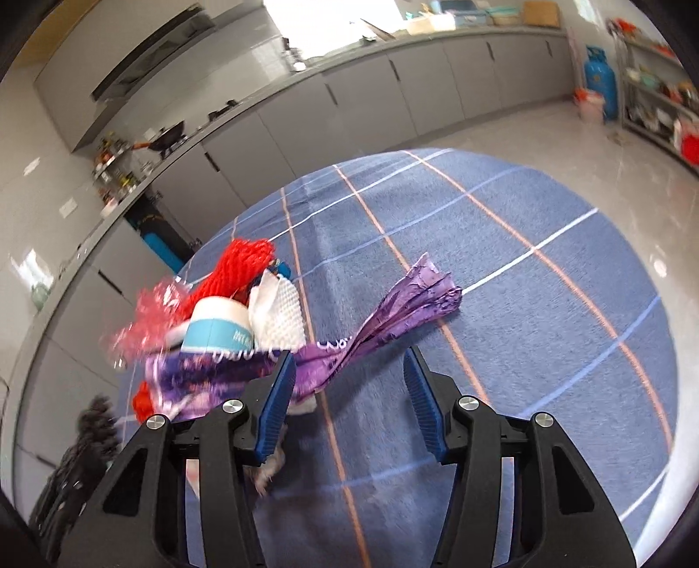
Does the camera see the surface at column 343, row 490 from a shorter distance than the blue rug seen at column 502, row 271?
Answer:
Yes.
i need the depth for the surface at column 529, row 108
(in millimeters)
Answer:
Depth: 1517 mm.
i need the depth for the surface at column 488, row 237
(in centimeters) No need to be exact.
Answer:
Around 19 cm.
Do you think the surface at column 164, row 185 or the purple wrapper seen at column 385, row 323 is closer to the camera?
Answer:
The purple wrapper seen at column 385, row 323, by the look of it.
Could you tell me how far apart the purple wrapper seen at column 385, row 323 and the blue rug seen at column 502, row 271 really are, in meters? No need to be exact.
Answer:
~0.09 m
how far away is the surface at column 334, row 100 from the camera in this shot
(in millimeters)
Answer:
1322 mm, roughly.
